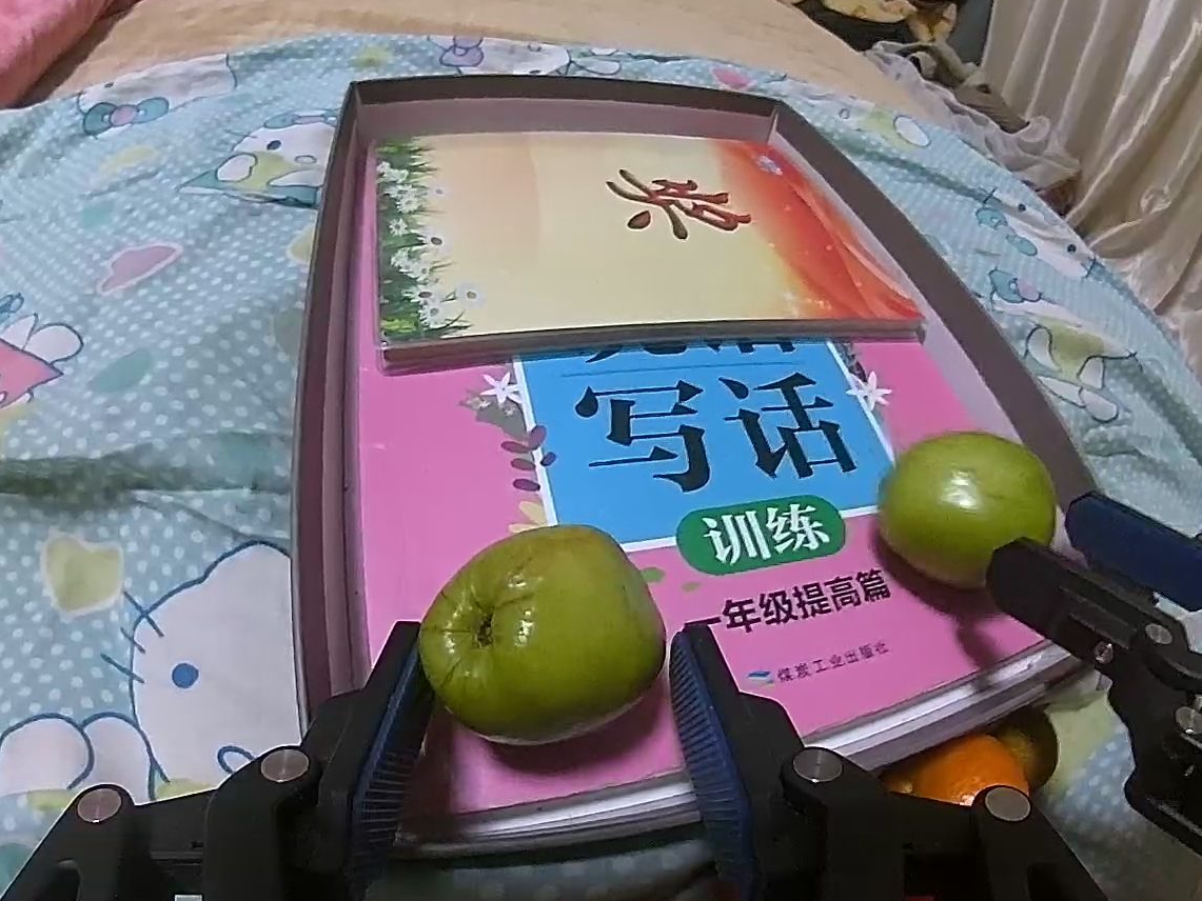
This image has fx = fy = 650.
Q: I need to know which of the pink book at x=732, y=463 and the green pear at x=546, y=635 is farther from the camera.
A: the pink book
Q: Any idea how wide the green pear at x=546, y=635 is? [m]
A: 0.039 meters
